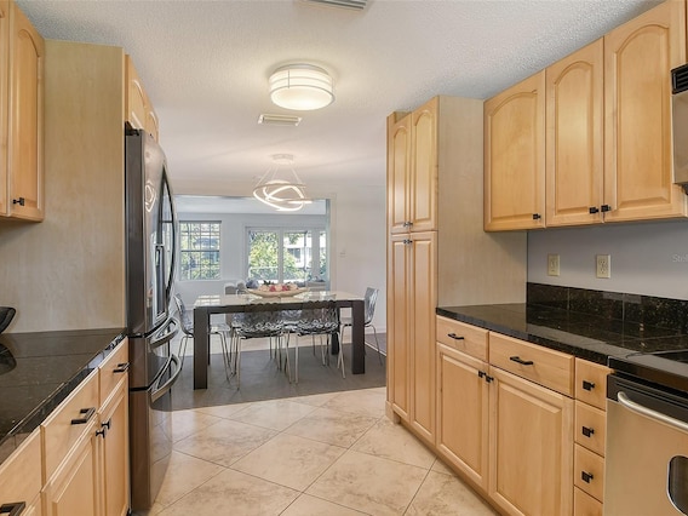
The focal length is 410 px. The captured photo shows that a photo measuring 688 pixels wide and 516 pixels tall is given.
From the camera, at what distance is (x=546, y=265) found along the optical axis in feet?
8.09

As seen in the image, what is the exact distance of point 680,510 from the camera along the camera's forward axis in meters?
1.16

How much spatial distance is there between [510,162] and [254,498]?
7.22ft

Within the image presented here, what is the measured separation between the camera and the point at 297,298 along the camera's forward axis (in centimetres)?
425

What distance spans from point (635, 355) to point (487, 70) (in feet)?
5.36

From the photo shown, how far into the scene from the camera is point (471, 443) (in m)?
2.04

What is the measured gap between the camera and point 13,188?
1.43 m

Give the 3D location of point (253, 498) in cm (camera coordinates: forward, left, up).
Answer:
(204, 46, -121)

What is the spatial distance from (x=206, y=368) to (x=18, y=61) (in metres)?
2.76

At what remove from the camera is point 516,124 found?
2215 mm

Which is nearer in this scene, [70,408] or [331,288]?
[70,408]

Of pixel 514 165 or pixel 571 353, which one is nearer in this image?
pixel 571 353

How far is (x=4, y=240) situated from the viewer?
168cm

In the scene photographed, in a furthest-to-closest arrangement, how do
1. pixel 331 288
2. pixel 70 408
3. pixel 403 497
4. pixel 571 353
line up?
pixel 331 288 → pixel 403 497 → pixel 571 353 → pixel 70 408

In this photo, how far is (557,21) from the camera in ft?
5.89

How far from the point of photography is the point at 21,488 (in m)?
0.85

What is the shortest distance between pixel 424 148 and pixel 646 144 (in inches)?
44.5

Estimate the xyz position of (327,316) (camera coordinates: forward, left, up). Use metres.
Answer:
(4.08, 0.17, -0.58)

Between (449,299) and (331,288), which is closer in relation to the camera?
(449,299)

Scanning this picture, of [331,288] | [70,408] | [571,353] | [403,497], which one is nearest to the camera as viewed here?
[70,408]

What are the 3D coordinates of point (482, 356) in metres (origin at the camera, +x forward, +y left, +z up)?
(1.96, -0.65, -0.46)

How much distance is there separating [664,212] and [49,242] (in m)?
2.45

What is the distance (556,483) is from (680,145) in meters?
1.28
